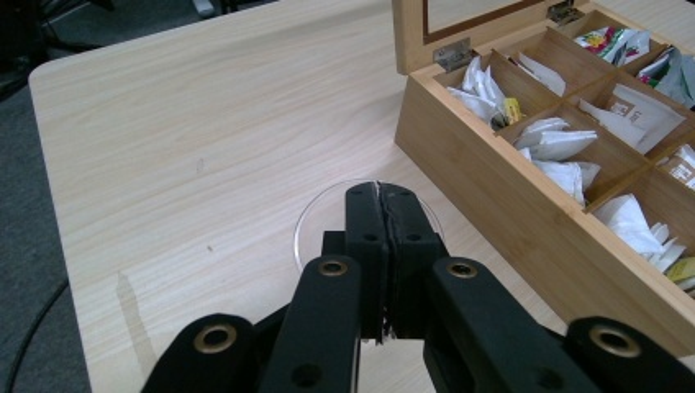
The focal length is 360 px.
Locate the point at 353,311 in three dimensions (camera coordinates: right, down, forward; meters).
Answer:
(0.001, 0.020, 0.061)

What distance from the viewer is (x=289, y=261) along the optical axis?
0.848 ft

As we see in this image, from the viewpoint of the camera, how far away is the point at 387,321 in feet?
0.287

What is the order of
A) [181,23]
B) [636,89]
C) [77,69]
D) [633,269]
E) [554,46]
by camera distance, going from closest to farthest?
[633,269]
[636,89]
[554,46]
[77,69]
[181,23]

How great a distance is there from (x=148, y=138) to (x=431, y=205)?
0.259 m

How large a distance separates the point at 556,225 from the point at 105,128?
37.6 cm

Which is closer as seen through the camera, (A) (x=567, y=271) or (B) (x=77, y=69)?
(A) (x=567, y=271)

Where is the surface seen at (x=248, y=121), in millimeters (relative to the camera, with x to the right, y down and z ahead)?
(-94, -71, 338)

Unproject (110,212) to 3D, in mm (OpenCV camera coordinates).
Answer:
(-186, 12, 277)

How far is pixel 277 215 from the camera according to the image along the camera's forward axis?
0.280 metres

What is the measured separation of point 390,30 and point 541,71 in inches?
7.95

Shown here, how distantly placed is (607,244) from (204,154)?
300 millimetres

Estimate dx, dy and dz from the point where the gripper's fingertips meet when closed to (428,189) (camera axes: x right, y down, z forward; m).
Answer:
(0.058, -0.014, 0.186)

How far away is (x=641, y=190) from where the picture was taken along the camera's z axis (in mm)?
235

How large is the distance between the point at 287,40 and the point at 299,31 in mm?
21

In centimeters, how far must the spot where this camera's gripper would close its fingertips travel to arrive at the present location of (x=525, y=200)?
15.1

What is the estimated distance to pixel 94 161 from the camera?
305 mm

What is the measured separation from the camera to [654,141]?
271 mm

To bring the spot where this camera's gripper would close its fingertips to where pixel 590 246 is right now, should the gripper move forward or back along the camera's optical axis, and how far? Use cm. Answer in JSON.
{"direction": "forward", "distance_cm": 8.3}

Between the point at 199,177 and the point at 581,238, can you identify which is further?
the point at 199,177

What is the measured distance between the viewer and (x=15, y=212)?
104.0 cm

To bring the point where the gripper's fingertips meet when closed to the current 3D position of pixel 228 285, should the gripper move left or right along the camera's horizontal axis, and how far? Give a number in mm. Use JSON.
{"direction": "left", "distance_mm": 92}

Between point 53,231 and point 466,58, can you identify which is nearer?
point 466,58

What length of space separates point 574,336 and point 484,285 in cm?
1.7

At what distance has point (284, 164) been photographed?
30.9cm

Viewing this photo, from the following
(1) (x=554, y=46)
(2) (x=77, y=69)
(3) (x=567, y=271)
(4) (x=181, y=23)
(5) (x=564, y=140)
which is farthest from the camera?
(4) (x=181, y=23)

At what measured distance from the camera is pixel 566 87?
0.317 m
